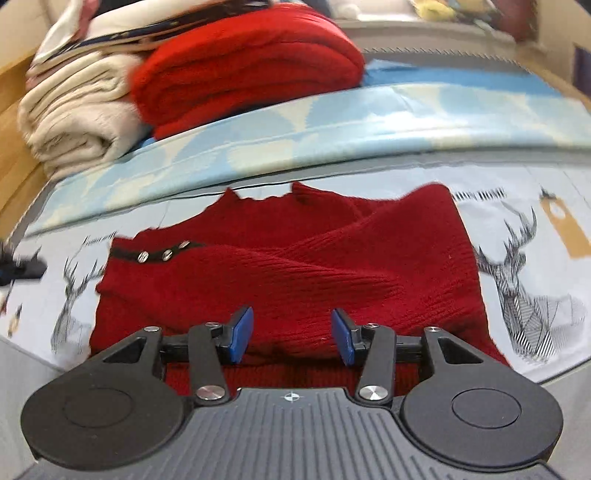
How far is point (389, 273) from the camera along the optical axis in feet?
0.745

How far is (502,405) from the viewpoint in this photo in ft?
0.141

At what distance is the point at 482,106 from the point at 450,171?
28.7cm

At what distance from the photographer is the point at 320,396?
5.7 centimetres

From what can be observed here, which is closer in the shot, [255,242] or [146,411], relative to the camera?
[146,411]

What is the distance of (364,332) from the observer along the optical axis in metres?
0.097

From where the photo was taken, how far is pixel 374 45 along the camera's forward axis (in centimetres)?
80.6

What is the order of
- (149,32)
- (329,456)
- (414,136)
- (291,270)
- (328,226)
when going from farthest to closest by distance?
(149,32) → (414,136) → (328,226) → (291,270) → (329,456)

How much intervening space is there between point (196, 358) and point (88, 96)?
0.873m

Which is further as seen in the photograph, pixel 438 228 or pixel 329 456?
pixel 438 228

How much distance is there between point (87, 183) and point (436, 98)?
3.043ft

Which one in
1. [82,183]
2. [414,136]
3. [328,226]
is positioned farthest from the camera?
[82,183]

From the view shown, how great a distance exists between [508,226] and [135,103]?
0.798 meters

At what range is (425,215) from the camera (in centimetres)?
24.7

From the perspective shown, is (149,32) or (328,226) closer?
(328,226)

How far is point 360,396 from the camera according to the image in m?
0.057

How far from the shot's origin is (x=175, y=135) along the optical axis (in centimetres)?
62.2

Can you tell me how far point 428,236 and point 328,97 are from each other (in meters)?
0.443

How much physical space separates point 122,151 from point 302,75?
51.5 centimetres

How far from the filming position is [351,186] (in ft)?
1.194

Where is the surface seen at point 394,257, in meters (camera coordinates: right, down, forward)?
(0.092, 0.009, 0.240)

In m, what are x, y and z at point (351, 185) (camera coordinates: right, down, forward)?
(0.078, -0.085, 0.365)

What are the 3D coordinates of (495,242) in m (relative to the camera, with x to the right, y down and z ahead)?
(0.230, -0.006, 0.254)
